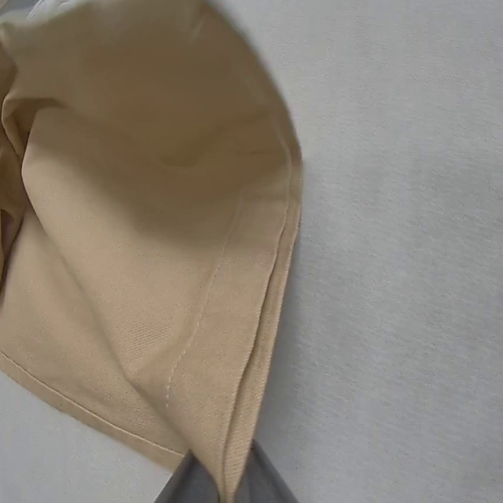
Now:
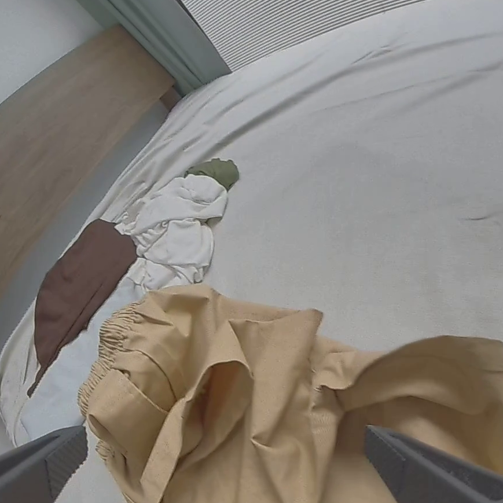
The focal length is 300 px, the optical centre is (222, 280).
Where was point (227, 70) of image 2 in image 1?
out of view
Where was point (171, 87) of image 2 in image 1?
out of view
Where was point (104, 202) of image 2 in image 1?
out of view
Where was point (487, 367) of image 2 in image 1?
moved
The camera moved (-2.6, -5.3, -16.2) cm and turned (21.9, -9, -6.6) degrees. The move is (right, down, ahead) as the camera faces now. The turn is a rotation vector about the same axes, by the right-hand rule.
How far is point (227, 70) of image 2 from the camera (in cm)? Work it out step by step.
In image 1: out of view, so can't triangulate
Depth by eye ≈ 114.7 cm
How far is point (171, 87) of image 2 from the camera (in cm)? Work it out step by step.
In image 1: out of view, so can't triangulate
Depth by eye ≈ 126.4 cm
